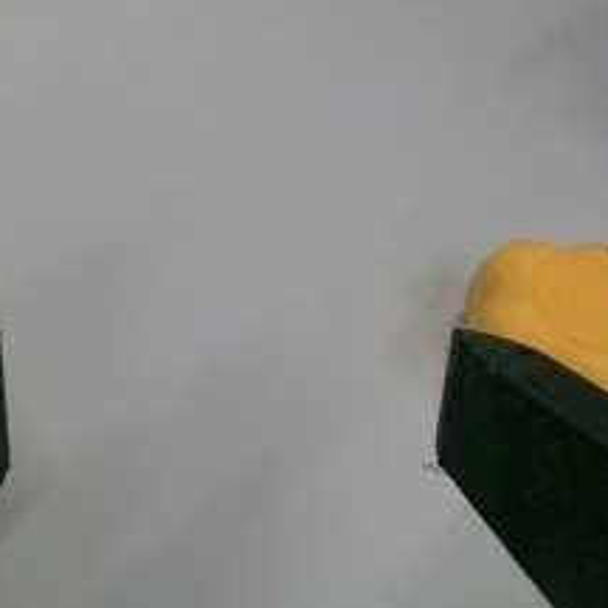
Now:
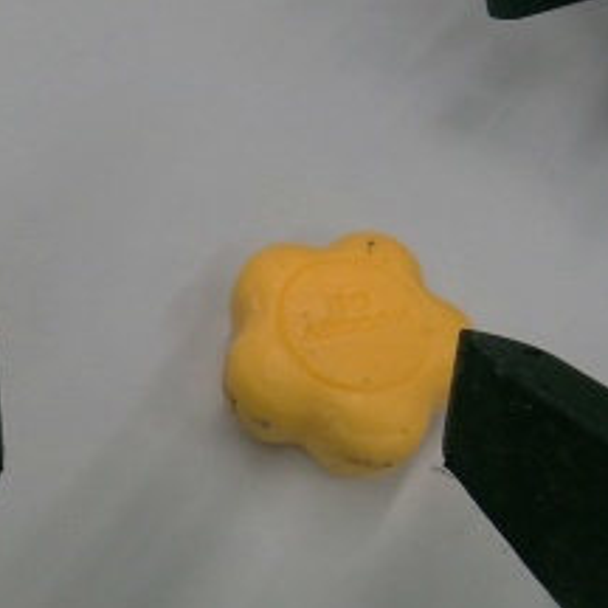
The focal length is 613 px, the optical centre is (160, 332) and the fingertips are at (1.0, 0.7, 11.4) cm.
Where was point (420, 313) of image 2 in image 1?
out of view
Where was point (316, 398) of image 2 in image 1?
[567, 353]
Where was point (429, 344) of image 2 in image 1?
out of view
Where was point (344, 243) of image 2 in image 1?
[585, 247]
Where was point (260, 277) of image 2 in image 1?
[512, 260]
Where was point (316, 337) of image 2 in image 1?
[565, 309]
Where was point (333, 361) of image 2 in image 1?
[582, 328]
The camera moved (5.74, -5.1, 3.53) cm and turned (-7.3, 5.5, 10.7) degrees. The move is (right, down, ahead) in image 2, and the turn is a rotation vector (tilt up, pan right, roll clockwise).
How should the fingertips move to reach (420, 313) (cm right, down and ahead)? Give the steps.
Same point in image 1: out of view, so can't triangulate
Depth by eye ≈ 15.0 cm
Right of the camera = (x - centre x) × depth / focal length = (420 - 160) × 15.0 / 613 = 6.4 cm
Down from the camera = (y - centre y) × depth / focal length = (313 - 332) × 15.0 / 613 = -0.5 cm
From the fingertips = (right, down, depth) - fingertips = (6.4, -0.5, 15.0) - (1.0, 0.7, 11.4) = (5.4, -1.2, 3.6) cm
Between the fingers? no
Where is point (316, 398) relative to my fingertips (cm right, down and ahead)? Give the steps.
Same point in image 1: (567, 353)
Lens distortion: small
Without the rotation = (567, 353) rotated by (7.3, -5.5, -10.7) degrees = (481, 209)
Disparity in y = 209 - 398 = -189 px
Pixels from centre = 209 - 332 = -123 px
Depth = (focal length × move down - pixels from centre × move ahead) / disparity = (613 × (-5.1) - (-123) × 3.53) / (-189) = (-3126.3 - (-434.19)) / (-189) = -2692.11 / (-189) = 14.2 cm
Right of the camera = (x - centre x) × depth / focal length = (316 - 160) × 14.2 / 613 = 3.6 cm
Down from the camera = (y - centre y) × depth / focal length = (398 - 332) × 14.2 / 613 = 1.5 cm
From the fingertips = (right, down, depth) - fingertips = (3.6, 1.5, 14.2) - (1.0, 0.7, 11.4) = (2.6, 0.8, 2.8) cm
Between the fingers? no
